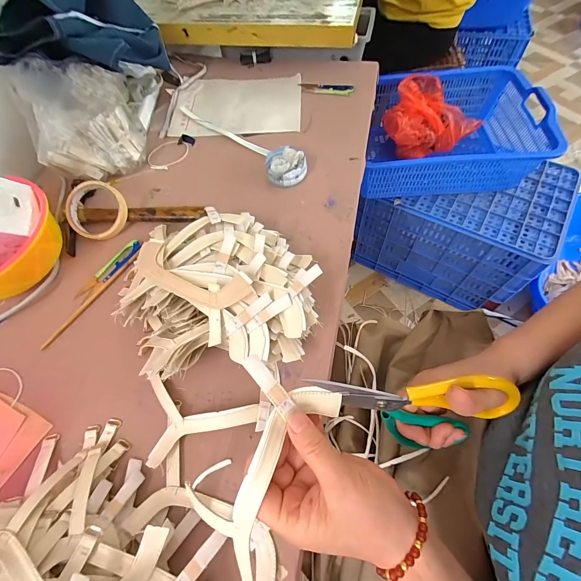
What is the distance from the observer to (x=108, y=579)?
0.252 m

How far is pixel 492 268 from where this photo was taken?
0.916 meters

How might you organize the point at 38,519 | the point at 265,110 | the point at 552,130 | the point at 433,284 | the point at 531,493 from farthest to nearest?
the point at 433,284
the point at 552,130
the point at 265,110
the point at 38,519
the point at 531,493

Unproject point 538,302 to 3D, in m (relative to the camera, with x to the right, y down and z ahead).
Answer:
(0.743, 0.037, 0.911)

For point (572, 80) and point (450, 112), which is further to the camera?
point (572, 80)

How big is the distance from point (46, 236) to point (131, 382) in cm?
23.9

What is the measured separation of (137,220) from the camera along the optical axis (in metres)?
0.496

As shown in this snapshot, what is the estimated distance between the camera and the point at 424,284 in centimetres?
114.6

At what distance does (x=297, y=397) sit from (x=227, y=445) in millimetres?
160

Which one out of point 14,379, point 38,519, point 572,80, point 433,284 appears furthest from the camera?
point 572,80

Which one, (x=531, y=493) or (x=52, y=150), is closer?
(x=531, y=493)

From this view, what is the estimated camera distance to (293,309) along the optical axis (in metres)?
0.344

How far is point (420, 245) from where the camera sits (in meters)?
1.003

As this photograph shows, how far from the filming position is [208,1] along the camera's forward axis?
2.209 ft

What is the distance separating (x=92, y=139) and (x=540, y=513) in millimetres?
693

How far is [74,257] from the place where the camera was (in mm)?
476

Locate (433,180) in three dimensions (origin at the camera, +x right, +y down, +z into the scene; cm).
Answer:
(39.6, -30.5, 84.0)

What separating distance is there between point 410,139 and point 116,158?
74.2 cm

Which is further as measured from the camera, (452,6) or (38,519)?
(452,6)

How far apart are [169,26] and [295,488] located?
87.7 cm

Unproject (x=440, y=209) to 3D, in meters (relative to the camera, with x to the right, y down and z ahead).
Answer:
(0.443, -0.239, 0.900)

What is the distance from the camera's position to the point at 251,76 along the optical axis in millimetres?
697

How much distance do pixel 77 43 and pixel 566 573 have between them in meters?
0.772
